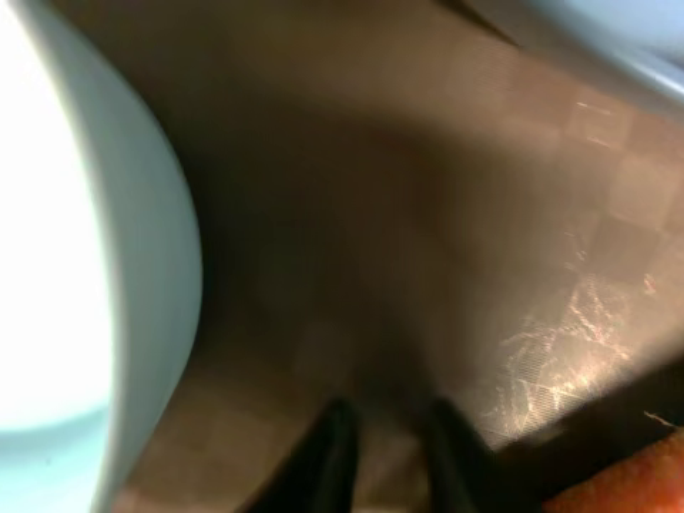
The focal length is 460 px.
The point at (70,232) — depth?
roughly 9.5 cm

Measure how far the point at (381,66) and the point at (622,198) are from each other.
roughly 5.3 cm

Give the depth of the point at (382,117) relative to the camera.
roughly 8.9 cm

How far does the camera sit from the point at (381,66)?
roughly 8.8 cm

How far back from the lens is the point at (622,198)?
roughly 8.5 cm

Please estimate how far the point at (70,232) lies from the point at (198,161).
roughly 2.8 cm

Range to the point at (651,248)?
roughly 8.5 cm

